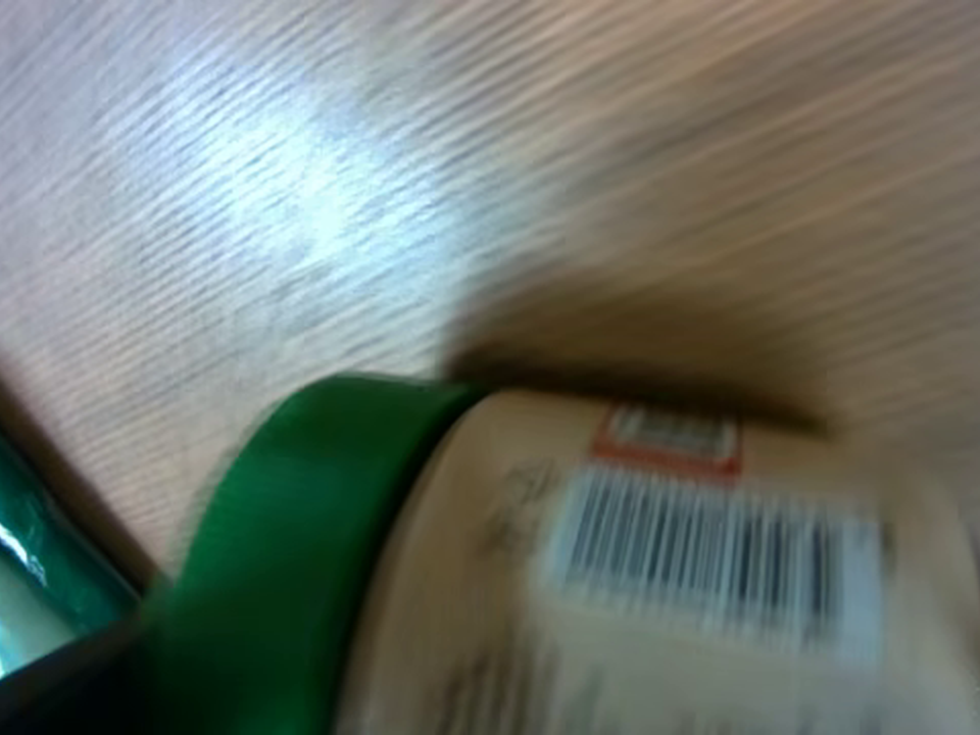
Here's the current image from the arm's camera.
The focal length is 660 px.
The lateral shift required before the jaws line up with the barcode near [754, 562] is 2.0 centimetres right.
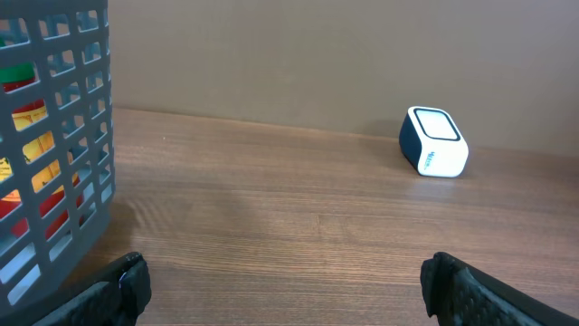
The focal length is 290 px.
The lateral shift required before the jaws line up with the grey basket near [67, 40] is 15.2 centimetres left.
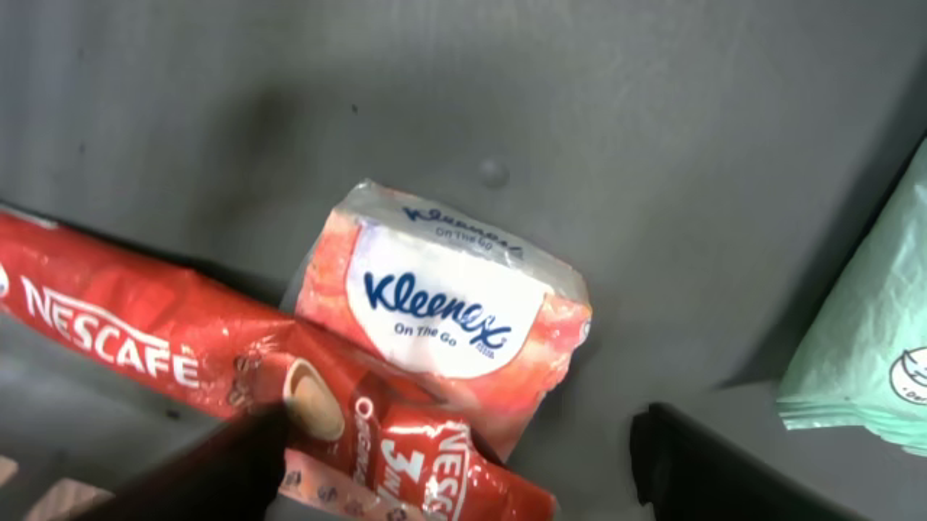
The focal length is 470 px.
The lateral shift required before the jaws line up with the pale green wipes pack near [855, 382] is 8.0 centimetres right.
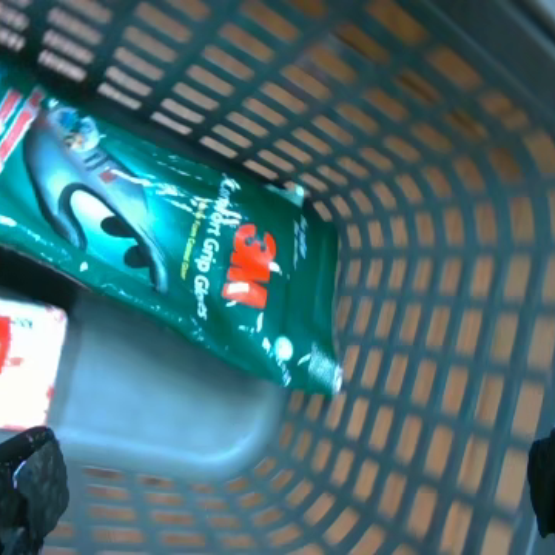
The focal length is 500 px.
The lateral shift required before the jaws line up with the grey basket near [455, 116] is 7.6 centimetres right.
